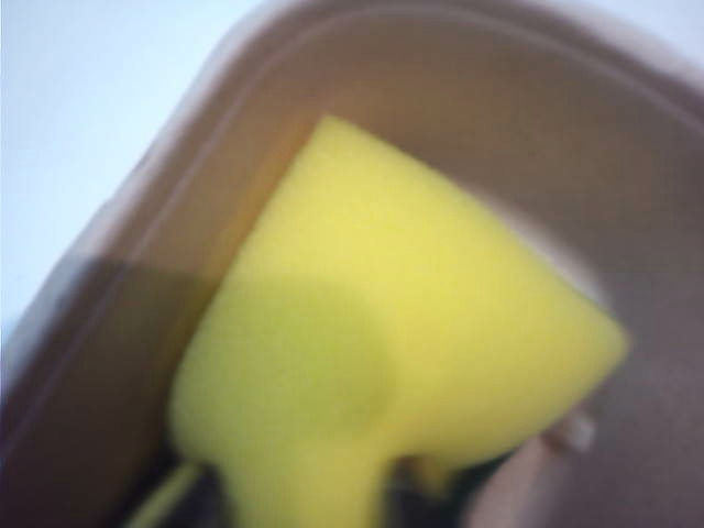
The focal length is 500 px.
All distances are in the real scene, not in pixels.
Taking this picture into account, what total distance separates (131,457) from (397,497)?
59 mm

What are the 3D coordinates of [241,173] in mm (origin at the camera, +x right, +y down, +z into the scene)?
(-28, -22, 117)

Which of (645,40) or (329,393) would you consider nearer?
(329,393)

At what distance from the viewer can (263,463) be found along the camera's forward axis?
90 millimetres

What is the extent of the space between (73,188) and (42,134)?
0.049ft

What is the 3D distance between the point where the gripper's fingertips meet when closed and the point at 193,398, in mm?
27

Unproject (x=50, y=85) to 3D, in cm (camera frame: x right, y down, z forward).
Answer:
(-7.1, -4.1, 11.5)

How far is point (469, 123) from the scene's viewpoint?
0.124 meters

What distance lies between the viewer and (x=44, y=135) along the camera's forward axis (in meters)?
0.113

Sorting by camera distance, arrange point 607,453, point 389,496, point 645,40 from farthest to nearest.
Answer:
point 645,40
point 607,453
point 389,496

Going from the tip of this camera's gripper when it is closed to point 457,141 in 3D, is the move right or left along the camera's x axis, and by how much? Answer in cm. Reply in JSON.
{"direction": "right", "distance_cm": 3.2}

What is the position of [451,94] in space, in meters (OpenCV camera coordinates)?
(0.022, -0.042, 0.124)

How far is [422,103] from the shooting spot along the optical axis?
125 mm

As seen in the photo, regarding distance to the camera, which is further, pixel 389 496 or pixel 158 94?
pixel 158 94

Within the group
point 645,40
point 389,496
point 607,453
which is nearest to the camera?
point 389,496

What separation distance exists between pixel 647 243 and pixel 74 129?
0.433ft

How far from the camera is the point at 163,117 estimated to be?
11.5 cm

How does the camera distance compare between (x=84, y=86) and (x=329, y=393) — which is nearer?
(x=329, y=393)

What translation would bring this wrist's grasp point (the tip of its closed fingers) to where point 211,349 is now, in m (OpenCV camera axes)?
(-0.020, -0.021, 0.005)

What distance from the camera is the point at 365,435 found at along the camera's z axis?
0.085m

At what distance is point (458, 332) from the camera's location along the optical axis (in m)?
0.090

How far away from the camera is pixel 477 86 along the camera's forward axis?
123 millimetres

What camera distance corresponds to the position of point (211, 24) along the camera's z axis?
120 millimetres

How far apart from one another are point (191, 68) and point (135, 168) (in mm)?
27

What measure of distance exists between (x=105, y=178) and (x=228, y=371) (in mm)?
53

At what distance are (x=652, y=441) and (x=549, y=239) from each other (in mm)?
49
